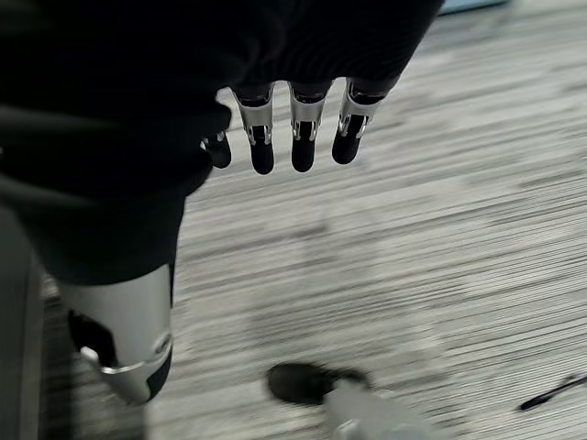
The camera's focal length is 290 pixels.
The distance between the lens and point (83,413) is 22 in.
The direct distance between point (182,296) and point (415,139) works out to 25 in.
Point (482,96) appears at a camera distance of 28 in.
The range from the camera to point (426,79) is 29 in.
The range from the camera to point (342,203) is 25 in.
